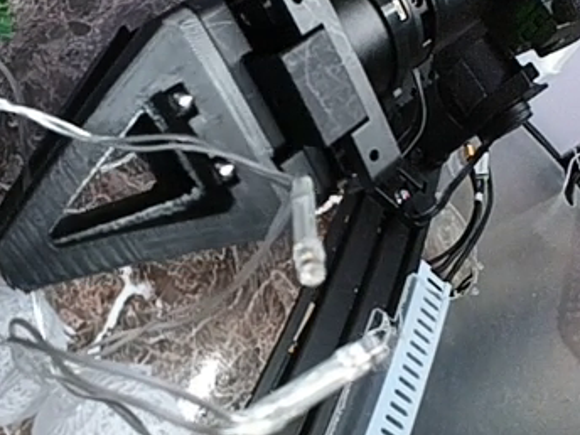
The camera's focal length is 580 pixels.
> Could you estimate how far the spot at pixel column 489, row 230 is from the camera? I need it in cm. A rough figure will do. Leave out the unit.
56
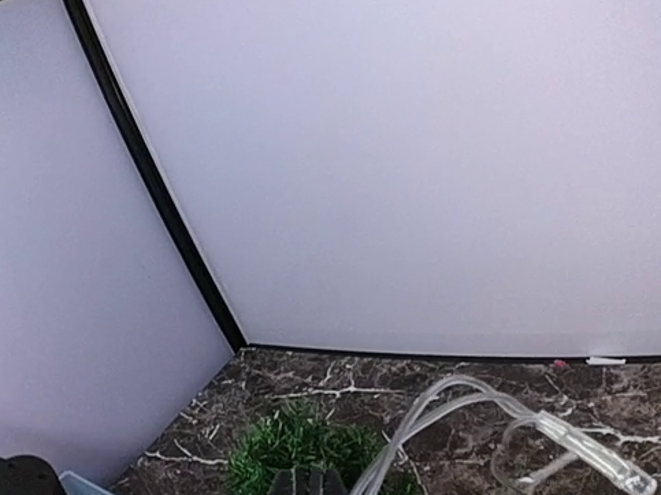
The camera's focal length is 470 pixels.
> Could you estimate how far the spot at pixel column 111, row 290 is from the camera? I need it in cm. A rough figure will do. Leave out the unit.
87
